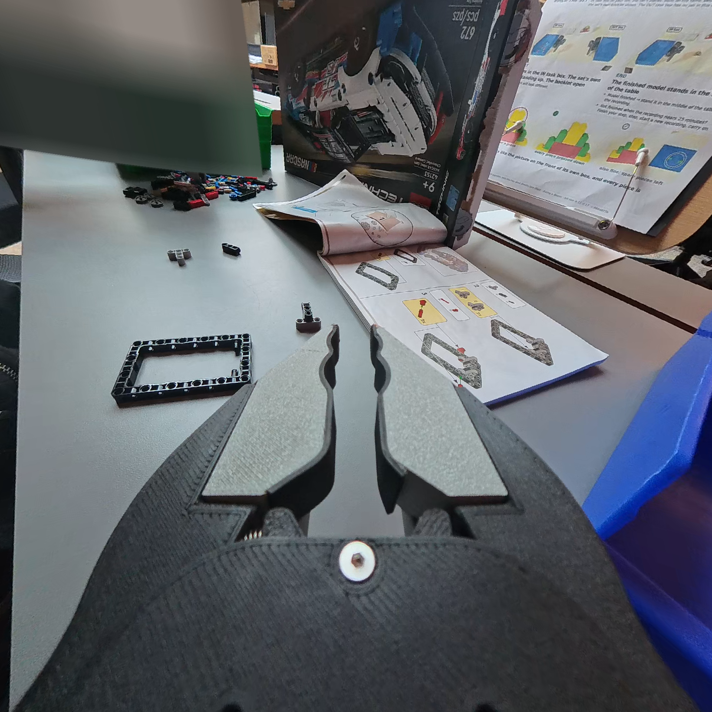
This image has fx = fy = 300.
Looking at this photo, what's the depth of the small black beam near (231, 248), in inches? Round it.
14 in.
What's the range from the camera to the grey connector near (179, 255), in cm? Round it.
34 cm.
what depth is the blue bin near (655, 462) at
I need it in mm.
105 mm.
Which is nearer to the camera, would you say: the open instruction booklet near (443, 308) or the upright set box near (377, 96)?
The open instruction booklet.
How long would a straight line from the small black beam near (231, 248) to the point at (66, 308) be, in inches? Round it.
7 in.
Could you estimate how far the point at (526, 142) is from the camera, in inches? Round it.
17 in.
